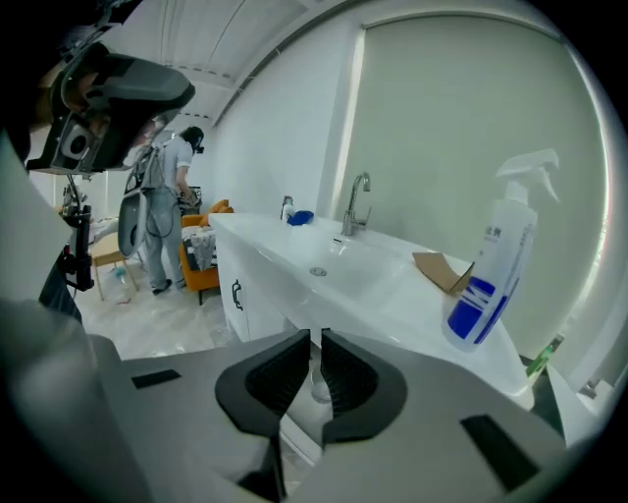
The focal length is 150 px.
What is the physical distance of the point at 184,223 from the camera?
71.59 inches

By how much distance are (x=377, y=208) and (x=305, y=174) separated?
0.47 metres

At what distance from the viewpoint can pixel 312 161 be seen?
77.5 centimetres

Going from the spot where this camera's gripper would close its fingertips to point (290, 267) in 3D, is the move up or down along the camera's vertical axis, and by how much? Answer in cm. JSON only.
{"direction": "up", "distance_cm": 3.4}

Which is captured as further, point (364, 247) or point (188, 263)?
point (188, 263)

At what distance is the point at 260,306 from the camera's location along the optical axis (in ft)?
1.33

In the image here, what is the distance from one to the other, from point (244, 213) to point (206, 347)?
88.5cm

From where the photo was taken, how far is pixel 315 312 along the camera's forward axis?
7.29 inches

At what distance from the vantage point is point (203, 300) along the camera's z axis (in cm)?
109.6

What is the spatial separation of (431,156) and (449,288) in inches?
25.04

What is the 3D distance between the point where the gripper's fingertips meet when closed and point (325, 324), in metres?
0.08

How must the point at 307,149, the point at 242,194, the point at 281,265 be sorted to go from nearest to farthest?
the point at 281,265, the point at 307,149, the point at 242,194

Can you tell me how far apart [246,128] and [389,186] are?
1.81 m

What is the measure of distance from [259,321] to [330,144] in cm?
91.5

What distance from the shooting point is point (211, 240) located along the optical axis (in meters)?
0.96

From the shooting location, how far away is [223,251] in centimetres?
61.5

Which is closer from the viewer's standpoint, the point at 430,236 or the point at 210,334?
the point at 430,236

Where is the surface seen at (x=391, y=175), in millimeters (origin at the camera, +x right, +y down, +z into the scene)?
(396, -413, 654)

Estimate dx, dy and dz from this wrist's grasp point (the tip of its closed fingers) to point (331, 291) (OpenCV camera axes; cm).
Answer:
(2.8, -0.8, 7.2)

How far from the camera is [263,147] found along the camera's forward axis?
3.681 feet

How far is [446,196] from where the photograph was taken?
0.50m

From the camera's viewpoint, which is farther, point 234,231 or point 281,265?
point 234,231

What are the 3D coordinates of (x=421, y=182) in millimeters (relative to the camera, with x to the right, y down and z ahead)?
(507, -346, 563)

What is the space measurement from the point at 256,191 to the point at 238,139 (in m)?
1.05

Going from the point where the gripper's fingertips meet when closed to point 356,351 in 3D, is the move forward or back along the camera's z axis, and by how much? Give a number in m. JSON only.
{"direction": "back", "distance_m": 0.037}

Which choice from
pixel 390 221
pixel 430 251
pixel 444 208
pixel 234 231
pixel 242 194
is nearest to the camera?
pixel 234 231

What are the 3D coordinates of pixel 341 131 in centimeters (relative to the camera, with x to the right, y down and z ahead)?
(16.6, -74.7, 72.3)
